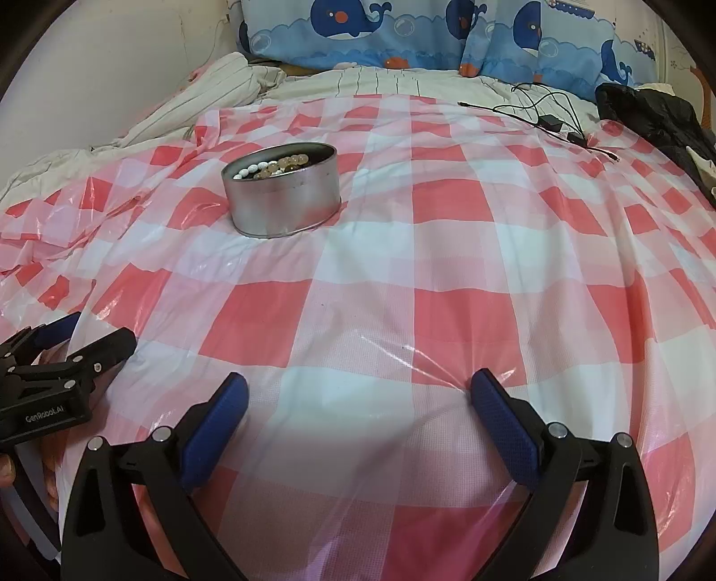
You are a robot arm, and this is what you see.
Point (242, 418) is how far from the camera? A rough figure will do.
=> About 10 centimetres.
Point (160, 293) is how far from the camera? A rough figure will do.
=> About 16 centimetres.
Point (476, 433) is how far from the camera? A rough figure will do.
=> About 9 centimetres.
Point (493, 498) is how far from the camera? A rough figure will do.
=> About 7 centimetres.
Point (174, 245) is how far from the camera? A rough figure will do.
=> About 19 centimetres.
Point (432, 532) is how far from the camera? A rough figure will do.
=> About 7 centimetres.
